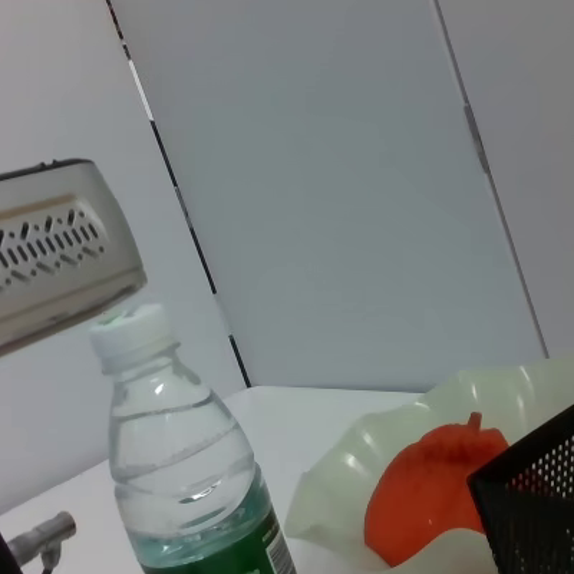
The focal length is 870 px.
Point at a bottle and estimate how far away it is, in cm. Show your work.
Location: (198, 518)
Edges: (116, 496), (250, 449)
Size in pixels = sqrt((250 - 116)**2 + (496 - 449)**2) = 142 px
Real size ~ 5.6 cm
Distance = focal length * real size / size in pixels = 870 * 5.6 / 142 = 34.3 cm
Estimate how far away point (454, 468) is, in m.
0.39
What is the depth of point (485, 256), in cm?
60.6
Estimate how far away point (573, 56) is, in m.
0.50
